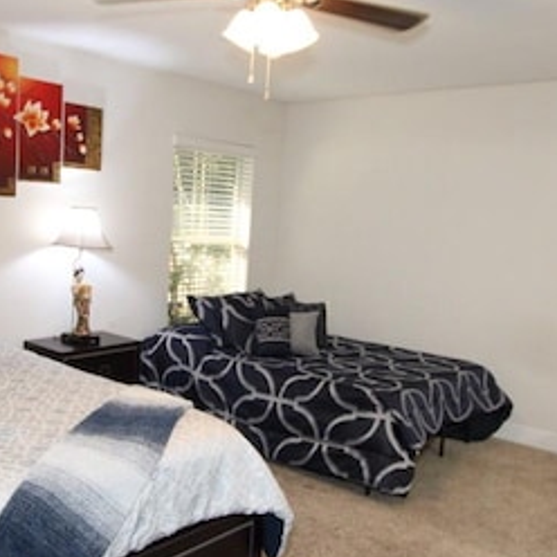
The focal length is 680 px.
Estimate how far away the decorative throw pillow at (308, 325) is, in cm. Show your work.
Opposite edges: (308, 302), (308, 354)
Actual span ≈ 37.3 cm
Span in pixels = 354 − 302 = 52 px
Distance from the camera = focal length × actual span ÷ span in pixels = 680 × 37.3 ÷ 52 = 487.8 cm
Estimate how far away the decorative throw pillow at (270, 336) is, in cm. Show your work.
Opposite edges: (249, 340), (291, 340)
Actual span ≈ 27.8 cm
Span in pixels = 291 − 249 = 42 px
Distance from the camera = focal length × actual span ÷ span in pixels = 680 × 27.8 ÷ 42 = 450.1 cm
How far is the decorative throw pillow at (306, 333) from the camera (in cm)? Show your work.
Opposite edges: (305, 310), (305, 356)
Actual span ≈ 31.1 cm
Span in pixels = 356 − 310 = 46 px
Distance from the camera = focal length × actual span ÷ span in pixels = 680 × 31.1 ÷ 46 = 459.7 cm
